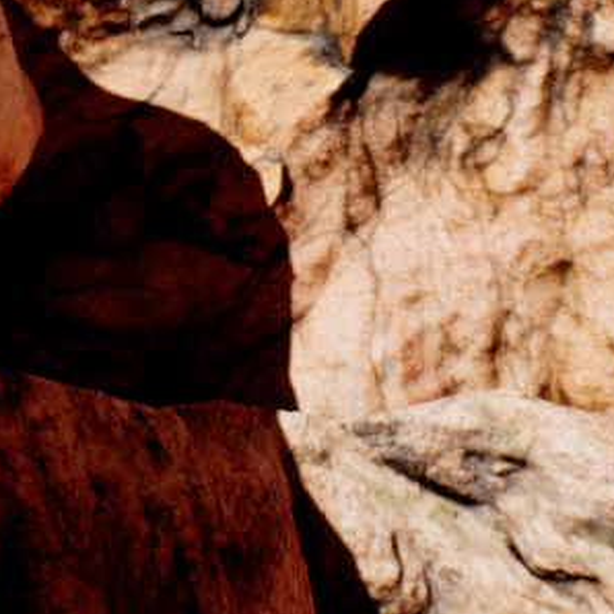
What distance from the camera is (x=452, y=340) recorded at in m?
12.9

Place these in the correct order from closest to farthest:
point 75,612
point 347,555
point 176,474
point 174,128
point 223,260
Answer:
point 75,612, point 176,474, point 347,555, point 223,260, point 174,128

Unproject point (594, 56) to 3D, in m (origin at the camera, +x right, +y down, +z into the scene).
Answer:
(5.72, -5.05, 13.09)

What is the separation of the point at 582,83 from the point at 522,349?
5455mm

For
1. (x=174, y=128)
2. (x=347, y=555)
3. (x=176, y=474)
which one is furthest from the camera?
(x=174, y=128)

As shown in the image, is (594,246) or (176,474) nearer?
(176,474)

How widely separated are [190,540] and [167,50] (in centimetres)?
1125

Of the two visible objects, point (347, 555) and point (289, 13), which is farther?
point (289, 13)

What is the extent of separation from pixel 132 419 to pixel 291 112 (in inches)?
279

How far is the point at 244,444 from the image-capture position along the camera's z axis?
8883 millimetres

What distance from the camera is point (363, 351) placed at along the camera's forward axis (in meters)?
12.1

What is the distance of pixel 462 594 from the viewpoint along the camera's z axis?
10.8 m

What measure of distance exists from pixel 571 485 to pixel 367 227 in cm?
564

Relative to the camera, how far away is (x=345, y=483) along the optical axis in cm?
1065

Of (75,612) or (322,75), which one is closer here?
(75,612)

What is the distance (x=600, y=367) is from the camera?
45.0ft

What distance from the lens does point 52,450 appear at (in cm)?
737

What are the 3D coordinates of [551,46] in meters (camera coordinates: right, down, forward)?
(4.91, -5.30, 13.09)

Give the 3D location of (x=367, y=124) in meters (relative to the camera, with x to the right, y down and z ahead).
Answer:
(1.26, -3.86, 13.54)

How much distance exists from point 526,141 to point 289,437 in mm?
7951

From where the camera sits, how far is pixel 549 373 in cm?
1395

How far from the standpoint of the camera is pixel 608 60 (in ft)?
43.1

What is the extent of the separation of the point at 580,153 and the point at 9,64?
11298mm
